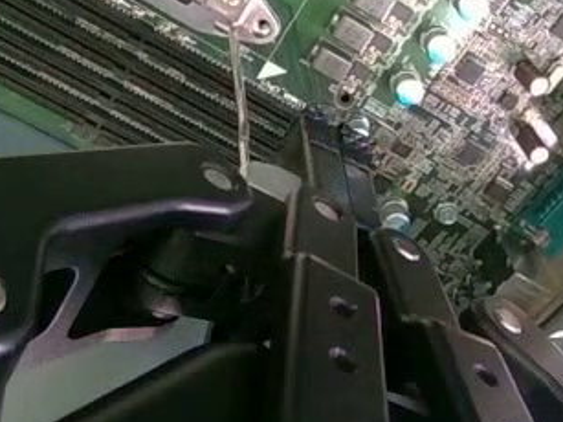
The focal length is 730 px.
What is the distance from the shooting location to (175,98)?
0.215 metres

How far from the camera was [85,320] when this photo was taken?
10.1 centimetres

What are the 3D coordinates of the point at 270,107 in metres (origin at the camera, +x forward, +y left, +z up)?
(0.215, 0.003, 0.031)

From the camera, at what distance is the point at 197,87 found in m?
0.213

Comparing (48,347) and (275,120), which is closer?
(48,347)

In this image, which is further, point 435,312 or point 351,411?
point 435,312

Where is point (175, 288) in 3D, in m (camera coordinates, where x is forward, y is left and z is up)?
(0.108, 0.016, -0.012)

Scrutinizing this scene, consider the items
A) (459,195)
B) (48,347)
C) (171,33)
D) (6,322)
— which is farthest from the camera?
(459,195)

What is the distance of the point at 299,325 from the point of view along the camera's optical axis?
0.278 ft

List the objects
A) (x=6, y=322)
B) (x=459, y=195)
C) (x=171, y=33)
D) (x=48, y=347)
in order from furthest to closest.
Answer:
(x=459, y=195), (x=171, y=33), (x=48, y=347), (x=6, y=322)

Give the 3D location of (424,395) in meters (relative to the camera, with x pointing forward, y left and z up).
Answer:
(0.093, -0.018, -0.023)

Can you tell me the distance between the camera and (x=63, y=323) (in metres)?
0.095

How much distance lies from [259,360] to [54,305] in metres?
0.028

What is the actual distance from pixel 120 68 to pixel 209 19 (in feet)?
0.100

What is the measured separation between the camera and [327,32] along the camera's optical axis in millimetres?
206

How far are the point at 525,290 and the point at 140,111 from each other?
12.8 centimetres

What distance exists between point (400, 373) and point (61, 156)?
0.055m

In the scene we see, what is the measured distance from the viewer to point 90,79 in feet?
0.695

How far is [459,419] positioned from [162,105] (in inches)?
6.05

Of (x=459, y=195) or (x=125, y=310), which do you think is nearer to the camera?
(x=125, y=310)

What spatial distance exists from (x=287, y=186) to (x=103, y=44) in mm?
102

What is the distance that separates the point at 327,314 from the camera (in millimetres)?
89

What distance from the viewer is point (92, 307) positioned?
10.3cm
